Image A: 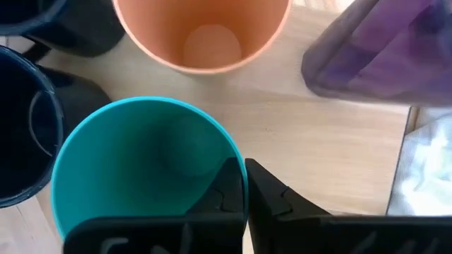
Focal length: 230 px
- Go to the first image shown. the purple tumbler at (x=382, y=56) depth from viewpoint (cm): 12
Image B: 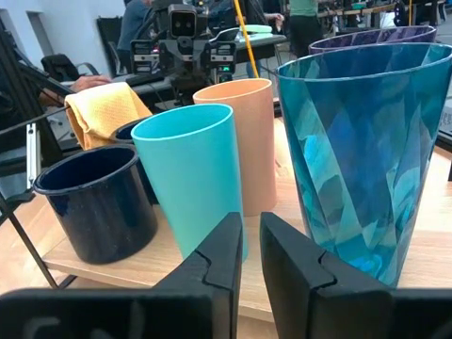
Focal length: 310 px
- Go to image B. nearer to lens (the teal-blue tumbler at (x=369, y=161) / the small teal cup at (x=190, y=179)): teal-blue tumbler
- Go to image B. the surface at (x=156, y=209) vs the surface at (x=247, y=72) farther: surface at (x=247, y=72)
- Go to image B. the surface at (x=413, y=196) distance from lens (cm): 17
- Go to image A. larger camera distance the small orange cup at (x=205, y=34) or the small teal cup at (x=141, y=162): small orange cup
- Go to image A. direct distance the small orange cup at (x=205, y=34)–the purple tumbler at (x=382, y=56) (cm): 16
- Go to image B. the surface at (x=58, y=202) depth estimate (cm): 27
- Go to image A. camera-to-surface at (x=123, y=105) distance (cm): 9
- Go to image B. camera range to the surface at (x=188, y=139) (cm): 20
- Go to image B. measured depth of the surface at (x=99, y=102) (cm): 38
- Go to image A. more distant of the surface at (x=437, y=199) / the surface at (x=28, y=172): surface at (x=437, y=199)
